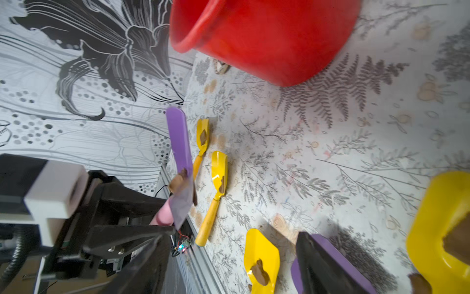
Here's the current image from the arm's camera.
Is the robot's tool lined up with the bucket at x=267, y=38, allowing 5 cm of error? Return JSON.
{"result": false}

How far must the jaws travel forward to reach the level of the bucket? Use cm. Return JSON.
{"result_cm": 13.7}

